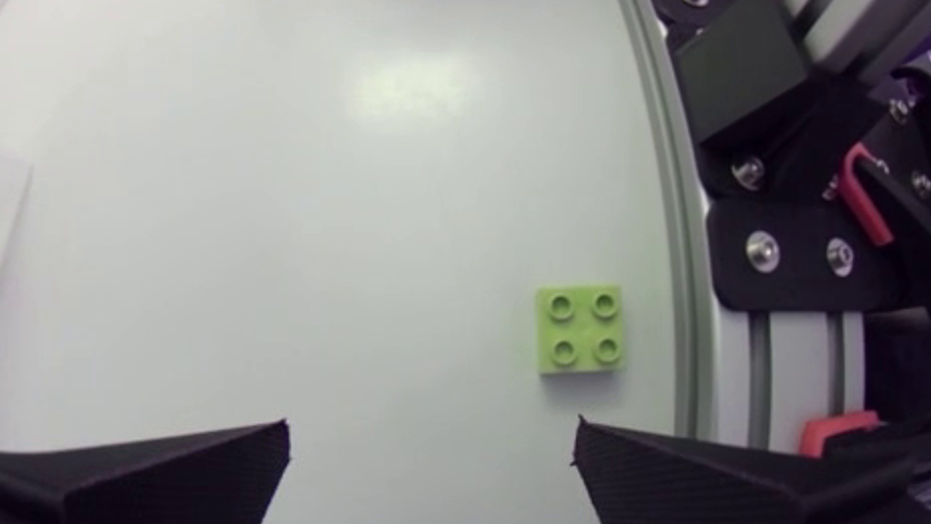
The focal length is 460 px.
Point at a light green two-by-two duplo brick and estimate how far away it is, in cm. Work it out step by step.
Location: (580, 328)
Edges: (577, 285), (582, 372)
Size in pixels = sqrt((582 - 577)**2 + (372 - 285)**2) = 87 px
Physical size ~ 3.2 cm
Distance = focal length * physical size / size in pixels = 460 * 3.2 / 87 = 16.9 cm
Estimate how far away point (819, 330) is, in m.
0.122
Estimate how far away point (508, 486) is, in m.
0.173
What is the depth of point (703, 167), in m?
0.133
